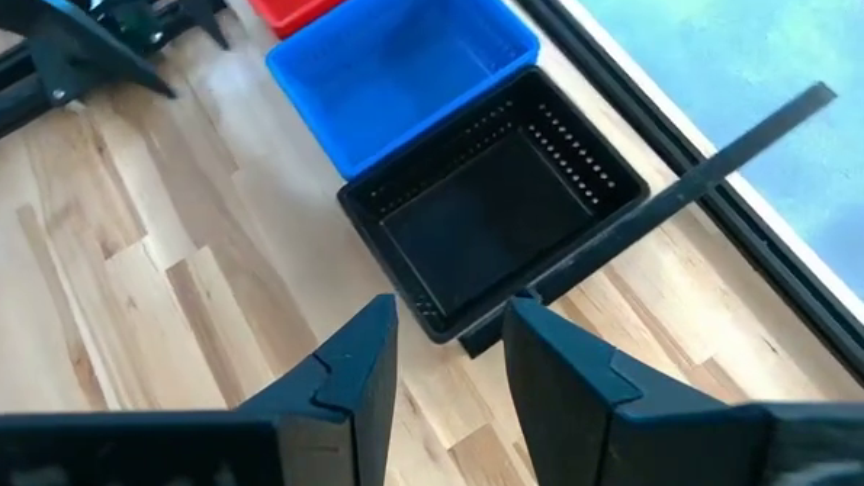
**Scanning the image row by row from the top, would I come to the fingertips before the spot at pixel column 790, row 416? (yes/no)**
Yes

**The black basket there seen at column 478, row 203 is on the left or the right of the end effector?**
Right

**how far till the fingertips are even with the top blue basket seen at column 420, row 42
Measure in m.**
Approx. 0.330 m

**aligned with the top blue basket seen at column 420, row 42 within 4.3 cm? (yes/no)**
No

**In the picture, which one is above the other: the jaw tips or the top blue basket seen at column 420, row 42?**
The top blue basket seen at column 420, row 42

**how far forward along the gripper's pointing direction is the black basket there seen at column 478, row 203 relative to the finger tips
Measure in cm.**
Approx. 25.8 cm

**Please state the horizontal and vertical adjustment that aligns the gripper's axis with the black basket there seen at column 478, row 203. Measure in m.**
0.042 m right / 0.054 m down

